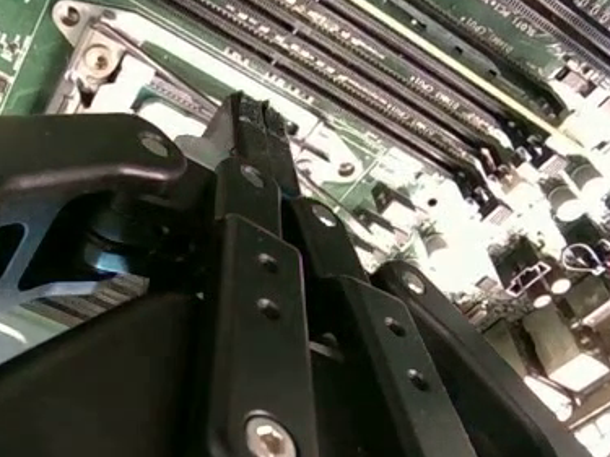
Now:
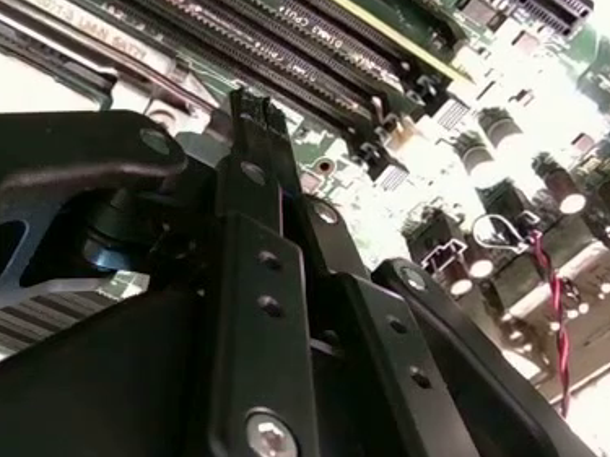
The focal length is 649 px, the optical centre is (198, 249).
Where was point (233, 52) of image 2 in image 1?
[369, 112]
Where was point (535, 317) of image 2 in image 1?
[604, 326]
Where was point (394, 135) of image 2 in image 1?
[504, 182]
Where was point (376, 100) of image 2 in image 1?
[485, 150]
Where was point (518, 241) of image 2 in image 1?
[596, 264]
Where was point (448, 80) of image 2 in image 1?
[546, 135]
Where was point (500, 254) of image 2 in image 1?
[578, 274]
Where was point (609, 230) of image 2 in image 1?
out of view
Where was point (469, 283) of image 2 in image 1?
[549, 298]
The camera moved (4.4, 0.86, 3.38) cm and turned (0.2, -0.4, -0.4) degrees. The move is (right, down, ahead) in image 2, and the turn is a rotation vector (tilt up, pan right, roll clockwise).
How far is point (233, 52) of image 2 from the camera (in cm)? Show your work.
Match in image 1: (369, 112)
Lens distortion: small
Corrected for the turn = (369, 112) rotated by (-0.2, 0.4, 0.4) degrees = (375, 115)
Disparity in x = 375 - 233 = 142 px
Pixels from centre = 375 - 198 = 177 px
Depth = (focal length * move right - pixels from centre * move ahead) / disparity = (649 * 4.4 - 177 * 3.38) / 142 = (2855.6 - 598.26) / 142 = 2257.34 / 142 = 15.9 cm
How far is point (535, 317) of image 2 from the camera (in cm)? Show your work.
Match in image 1: (604, 326)
Lens distortion: too large to triangulate
Depth by eye ≈ 18.9 cm
